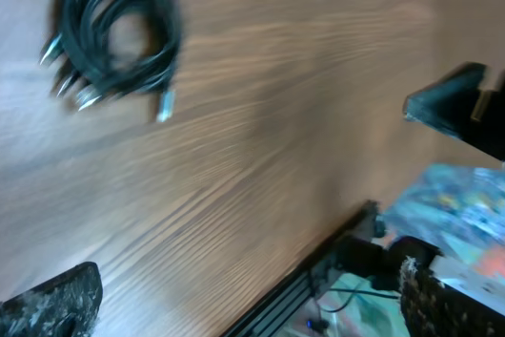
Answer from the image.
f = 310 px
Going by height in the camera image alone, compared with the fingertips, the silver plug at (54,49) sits higher.
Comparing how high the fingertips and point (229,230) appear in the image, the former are lower.
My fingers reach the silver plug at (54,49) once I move 162 millimetres left, 52 millimetres up and 196 millimetres forward.
